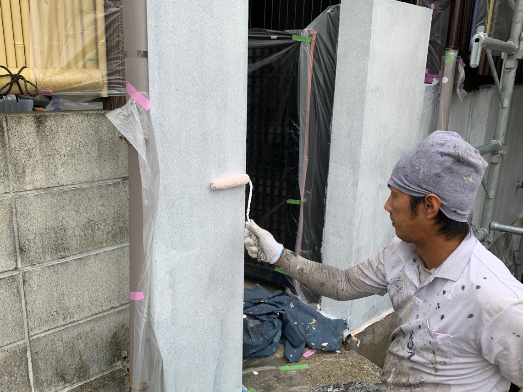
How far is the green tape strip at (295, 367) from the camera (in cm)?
323.4
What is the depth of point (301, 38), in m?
3.584
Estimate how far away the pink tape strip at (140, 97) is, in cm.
172.5
